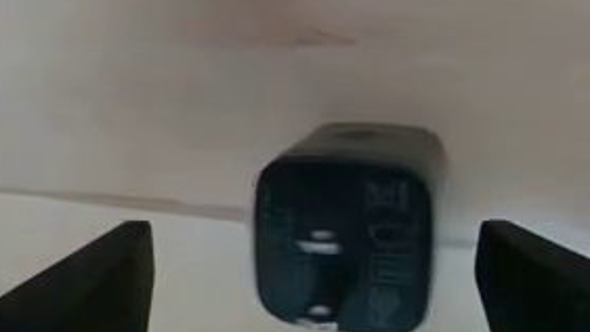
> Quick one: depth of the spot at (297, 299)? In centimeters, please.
Around 12.3 cm
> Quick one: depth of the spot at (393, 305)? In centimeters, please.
Around 12.0 cm
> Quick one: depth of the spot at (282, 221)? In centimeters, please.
Around 12.0 cm
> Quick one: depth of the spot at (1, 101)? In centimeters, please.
Around 18.5 cm
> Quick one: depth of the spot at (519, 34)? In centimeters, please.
Around 14.2 cm
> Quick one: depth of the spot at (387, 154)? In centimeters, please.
Around 12.3 cm
